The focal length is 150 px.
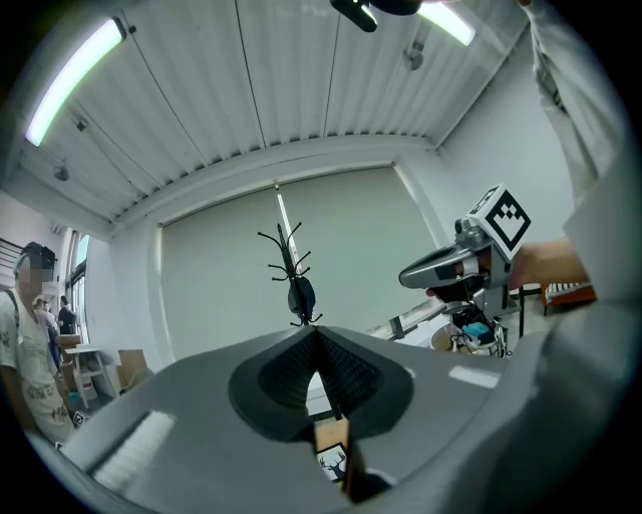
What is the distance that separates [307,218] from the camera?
5.447 feet

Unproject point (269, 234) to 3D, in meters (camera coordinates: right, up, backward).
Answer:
(-0.533, 0.219, -1.593)

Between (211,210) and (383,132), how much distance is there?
2.61m

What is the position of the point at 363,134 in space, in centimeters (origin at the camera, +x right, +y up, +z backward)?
(63.2, 168.7, -173.9)

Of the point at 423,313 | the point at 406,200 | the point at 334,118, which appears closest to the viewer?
the point at 334,118

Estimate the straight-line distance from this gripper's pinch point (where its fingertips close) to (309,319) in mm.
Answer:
882

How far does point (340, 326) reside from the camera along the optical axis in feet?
4.56

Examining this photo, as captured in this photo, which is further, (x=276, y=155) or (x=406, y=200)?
(x=406, y=200)

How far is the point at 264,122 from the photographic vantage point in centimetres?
123.9

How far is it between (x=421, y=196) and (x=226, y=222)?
2.54m

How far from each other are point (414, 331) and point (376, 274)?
83.1 centimetres

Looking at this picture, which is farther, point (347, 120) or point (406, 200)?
point (406, 200)

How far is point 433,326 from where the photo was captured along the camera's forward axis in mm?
1355

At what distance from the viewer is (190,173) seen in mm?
1406

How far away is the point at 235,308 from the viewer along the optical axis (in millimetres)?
1372

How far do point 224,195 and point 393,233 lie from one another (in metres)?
2.09

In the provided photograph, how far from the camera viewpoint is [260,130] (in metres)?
1.30

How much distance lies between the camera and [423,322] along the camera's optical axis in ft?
4.61

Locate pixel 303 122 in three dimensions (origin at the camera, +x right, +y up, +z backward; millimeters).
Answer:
(-169, 1496, -1394)

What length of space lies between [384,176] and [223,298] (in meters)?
2.56

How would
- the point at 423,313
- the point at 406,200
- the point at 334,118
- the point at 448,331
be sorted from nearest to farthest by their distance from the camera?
the point at 448,331
the point at 334,118
the point at 423,313
the point at 406,200

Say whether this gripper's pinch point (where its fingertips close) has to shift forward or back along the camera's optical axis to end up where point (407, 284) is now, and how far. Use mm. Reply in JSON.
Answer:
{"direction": "forward", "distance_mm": 76}

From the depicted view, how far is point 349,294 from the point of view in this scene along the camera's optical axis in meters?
1.48

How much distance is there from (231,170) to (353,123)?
5.302ft

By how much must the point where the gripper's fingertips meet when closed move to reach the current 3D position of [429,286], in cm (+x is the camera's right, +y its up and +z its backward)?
(13.5, 1.2, -5.7)

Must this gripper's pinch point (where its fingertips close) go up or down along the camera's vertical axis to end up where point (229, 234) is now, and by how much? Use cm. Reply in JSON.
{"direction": "up", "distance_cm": 28.2}

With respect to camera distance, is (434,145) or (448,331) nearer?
(448,331)
